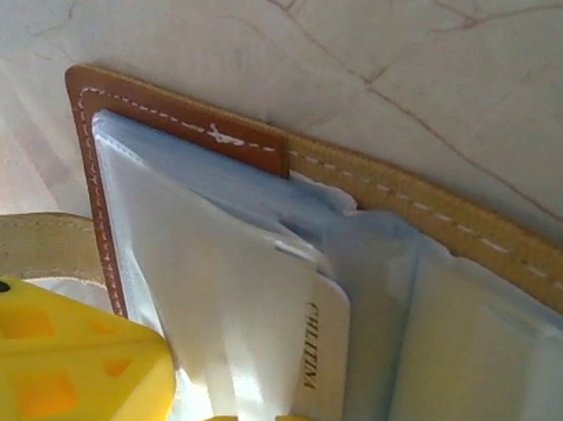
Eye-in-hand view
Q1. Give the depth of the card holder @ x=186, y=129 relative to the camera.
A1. 8.9 centimetres.

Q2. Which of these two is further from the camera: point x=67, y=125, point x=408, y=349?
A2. Point x=67, y=125.

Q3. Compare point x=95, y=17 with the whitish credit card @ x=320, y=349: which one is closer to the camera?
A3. The whitish credit card @ x=320, y=349.

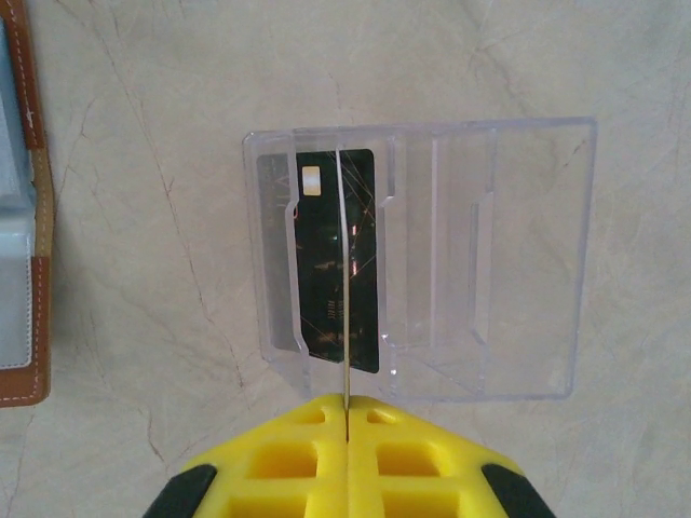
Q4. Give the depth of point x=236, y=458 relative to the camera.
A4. 6.6 centimetres.

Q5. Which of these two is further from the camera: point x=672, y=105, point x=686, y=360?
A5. Point x=686, y=360.

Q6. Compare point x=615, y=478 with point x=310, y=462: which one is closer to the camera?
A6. Point x=310, y=462.

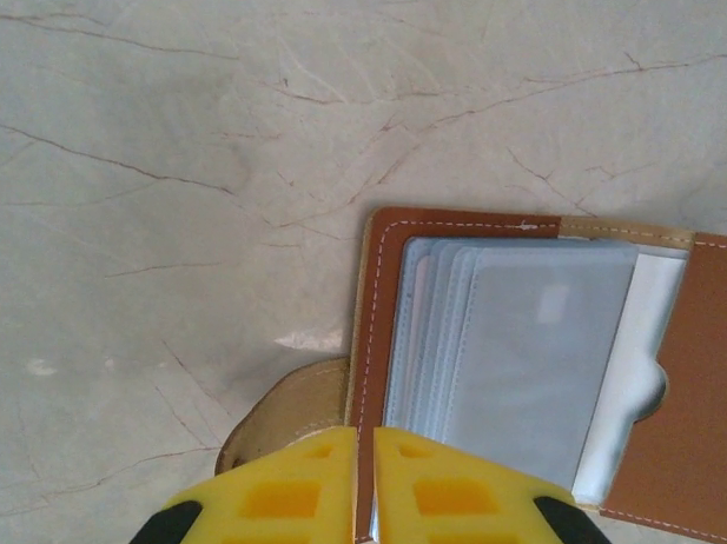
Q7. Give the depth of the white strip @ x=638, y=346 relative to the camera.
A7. 14.3 centimetres.

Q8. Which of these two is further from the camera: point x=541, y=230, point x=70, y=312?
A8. Point x=541, y=230.

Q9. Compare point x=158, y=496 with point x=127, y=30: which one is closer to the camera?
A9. Point x=127, y=30.

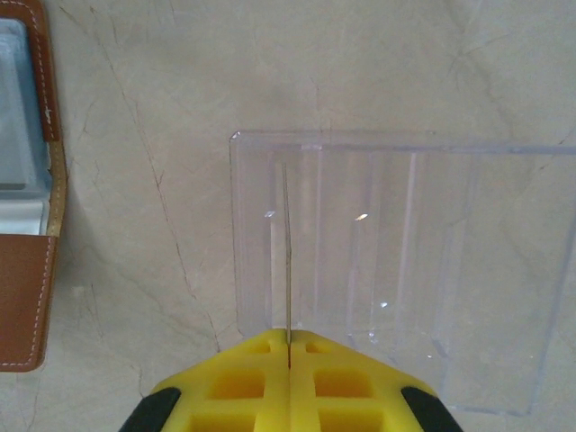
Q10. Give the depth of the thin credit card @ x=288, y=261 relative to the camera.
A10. 17.9 centimetres.

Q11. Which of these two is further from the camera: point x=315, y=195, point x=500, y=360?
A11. Point x=500, y=360.

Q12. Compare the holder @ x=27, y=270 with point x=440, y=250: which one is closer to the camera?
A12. The holder @ x=27, y=270.

